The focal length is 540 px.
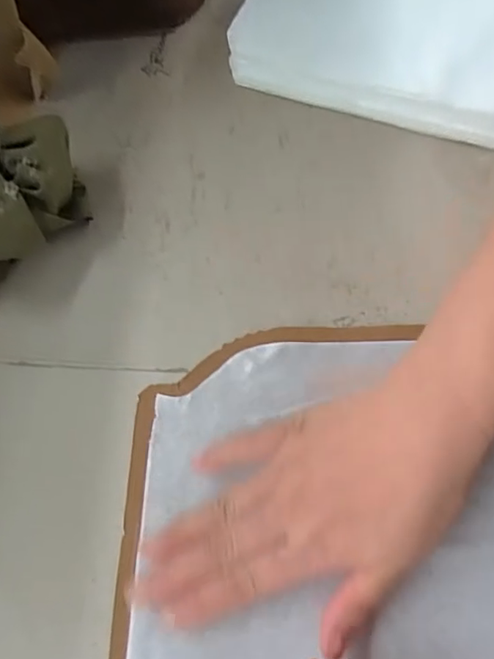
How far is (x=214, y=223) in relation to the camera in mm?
356

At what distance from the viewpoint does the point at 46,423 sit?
309mm

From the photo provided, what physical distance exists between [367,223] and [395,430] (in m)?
0.161

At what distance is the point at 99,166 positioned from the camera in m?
0.384

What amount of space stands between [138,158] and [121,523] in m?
0.237

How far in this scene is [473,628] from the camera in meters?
0.231

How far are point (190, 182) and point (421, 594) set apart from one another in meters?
0.281

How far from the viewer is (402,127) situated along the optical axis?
37.1 centimetres

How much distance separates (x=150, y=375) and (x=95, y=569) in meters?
0.109

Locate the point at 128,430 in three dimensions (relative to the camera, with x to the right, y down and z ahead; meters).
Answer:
(-0.065, 0.057, 0.302)

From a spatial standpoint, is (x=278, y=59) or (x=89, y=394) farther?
(x=278, y=59)

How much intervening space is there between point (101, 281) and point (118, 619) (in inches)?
7.60

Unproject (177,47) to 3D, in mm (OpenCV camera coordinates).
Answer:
(-46, -190, 423)

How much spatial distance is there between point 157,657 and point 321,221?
0.261 m

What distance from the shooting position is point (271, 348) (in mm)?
311

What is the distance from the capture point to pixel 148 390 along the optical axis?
1.018ft

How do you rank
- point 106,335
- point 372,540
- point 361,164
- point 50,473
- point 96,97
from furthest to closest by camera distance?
point 96,97 → point 361,164 → point 106,335 → point 50,473 → point 372,540

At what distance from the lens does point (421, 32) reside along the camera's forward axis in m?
0.374

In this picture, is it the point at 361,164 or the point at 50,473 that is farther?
the point at 361,164

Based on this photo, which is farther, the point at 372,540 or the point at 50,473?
the point at 50,473

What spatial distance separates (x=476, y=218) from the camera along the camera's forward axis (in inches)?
13.24

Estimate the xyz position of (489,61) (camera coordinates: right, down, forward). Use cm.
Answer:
(15.2, -16.2, 36.0)

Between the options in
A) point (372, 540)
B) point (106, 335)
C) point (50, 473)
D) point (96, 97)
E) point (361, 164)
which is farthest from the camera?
point (96, 97)
